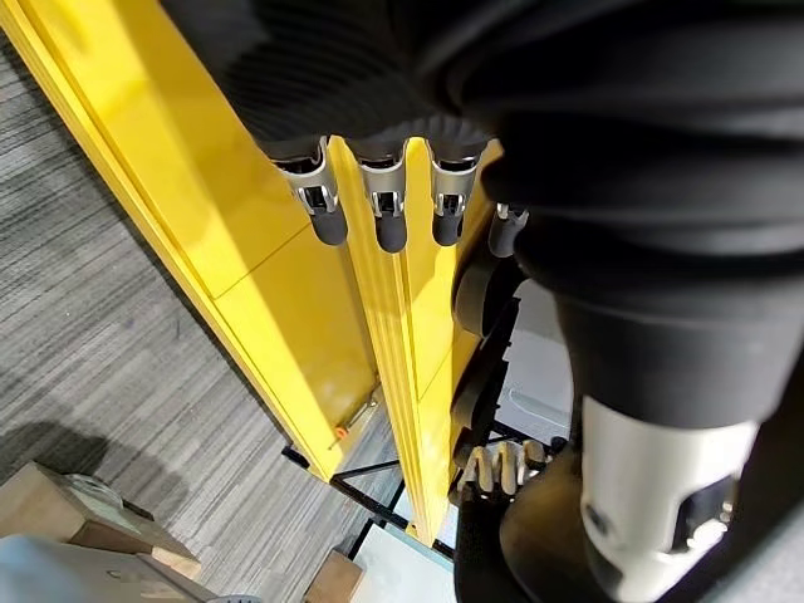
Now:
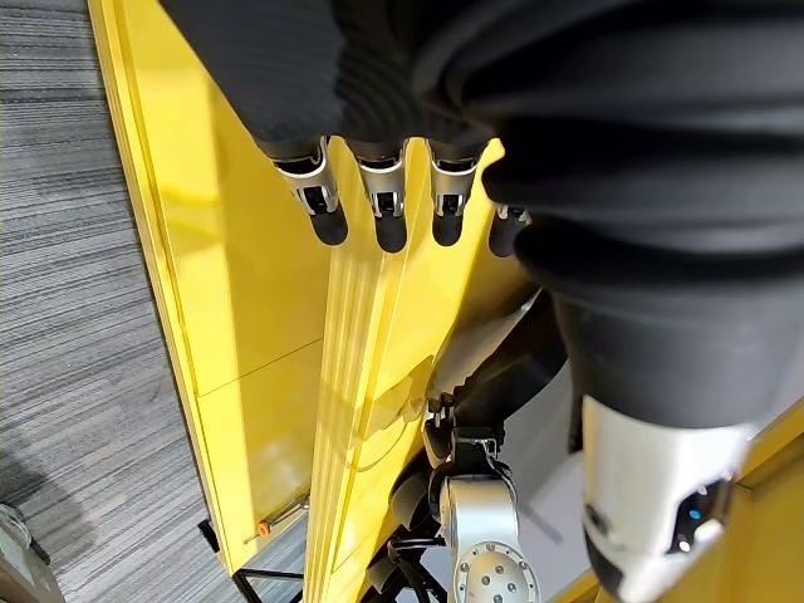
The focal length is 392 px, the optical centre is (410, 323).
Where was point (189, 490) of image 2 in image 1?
[258, 422]
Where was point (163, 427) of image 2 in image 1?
[203, 364]
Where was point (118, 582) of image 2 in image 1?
[229, 520]
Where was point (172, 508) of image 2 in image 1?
[250, 441]
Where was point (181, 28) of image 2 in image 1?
on the gripper
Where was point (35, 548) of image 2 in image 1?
[132, 508]
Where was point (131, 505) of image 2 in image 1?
[208, 448]
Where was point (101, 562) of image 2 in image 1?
[204, 506]
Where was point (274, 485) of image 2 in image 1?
[336, 388]
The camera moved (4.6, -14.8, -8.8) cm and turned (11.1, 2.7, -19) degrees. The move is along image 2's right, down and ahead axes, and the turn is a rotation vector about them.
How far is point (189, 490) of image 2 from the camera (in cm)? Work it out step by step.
Same point in image 1: (258, 422)
Lens distortion: small
Without the rotation = (258, 422) rotated by (-11.1, -2.7, 19) degrees = (188, 445)
Shift in y = 445 - 490 = -45 px
Pixels from centre = 445 - 323 = 122 px
Depth = (focal length * move down - pixels from centre * move ahead) / shift = (392 * (-14.8) - 122 * (-8.8)) / (-45) = (-5801.6 - (-1073.6)) / (-45) = -4728 / (-45) = 105.1 cm
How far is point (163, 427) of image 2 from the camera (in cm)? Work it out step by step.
Same point in image 1: (203, 364)
Lens distortion: small
Without the rotation = (203, 364) rotated by (-11.1, -2.7, 19) degrees = (159, 366)
Shift in y = 366 - 427 = -61 px
Pixels from centre = 366 - 323 = 43 px
Depth = (focal length * move down - pixels from centre * move ahead) / shift = (392 * (-14.8) - 43 * (-8.8)) / (-61) = (-5801.6 - (-378.4)) / (-61) = -5423.2 / (-61) = 88.9 cm
